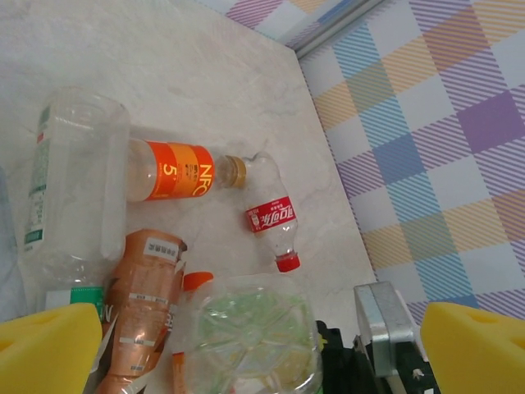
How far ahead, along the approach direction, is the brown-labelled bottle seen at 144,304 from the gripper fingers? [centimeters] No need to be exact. 11 cm more.
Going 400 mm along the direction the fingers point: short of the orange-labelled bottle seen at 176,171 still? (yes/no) No
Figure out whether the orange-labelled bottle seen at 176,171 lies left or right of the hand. Left!
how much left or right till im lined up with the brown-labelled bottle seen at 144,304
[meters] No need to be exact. 0.09 m left.
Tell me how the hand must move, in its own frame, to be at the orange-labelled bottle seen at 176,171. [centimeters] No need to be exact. Go 8 cm left, 4 cm down and 22 cm forward.
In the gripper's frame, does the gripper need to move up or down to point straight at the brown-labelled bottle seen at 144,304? To aim directly at the brown-labelled bottle seen at 144,304, the end effector must shift, in its own frame, down.
